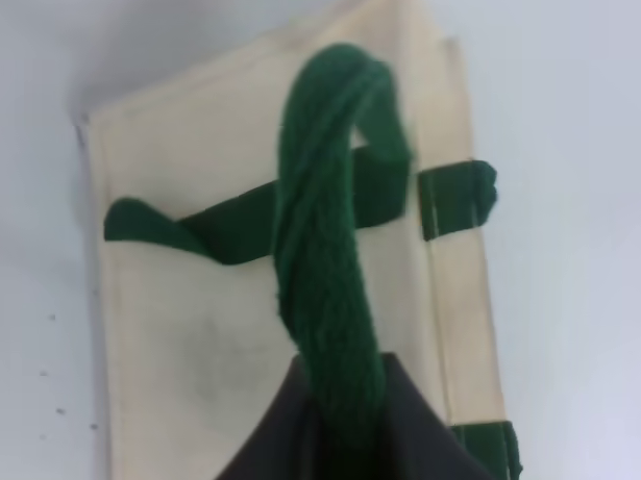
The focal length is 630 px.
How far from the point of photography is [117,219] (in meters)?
0.396

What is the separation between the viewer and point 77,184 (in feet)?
1.309

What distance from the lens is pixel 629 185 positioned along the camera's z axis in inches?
16.65

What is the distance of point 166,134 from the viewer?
40.4cm

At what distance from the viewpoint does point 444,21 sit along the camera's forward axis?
16.54 inches

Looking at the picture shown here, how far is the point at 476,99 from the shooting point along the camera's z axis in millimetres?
416

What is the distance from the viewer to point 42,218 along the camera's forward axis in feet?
1.298

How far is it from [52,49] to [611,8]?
0.369 metres

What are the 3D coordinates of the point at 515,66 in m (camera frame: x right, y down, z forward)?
(0.129, -0.115, 0.422)

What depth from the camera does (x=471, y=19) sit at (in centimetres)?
42.4

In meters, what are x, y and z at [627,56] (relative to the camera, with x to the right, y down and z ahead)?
(0.209, -0.124, 0.432)

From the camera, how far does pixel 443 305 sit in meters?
0.402

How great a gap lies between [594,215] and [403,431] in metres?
0.371

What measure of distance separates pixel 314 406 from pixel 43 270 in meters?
0.340

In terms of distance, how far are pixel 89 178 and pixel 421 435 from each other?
1.162ft

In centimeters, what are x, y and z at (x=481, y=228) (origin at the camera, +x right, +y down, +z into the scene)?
(10.3, -0.7, 40.7)

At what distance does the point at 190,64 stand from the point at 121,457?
9.79 inches

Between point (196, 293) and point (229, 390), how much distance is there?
6.4cm
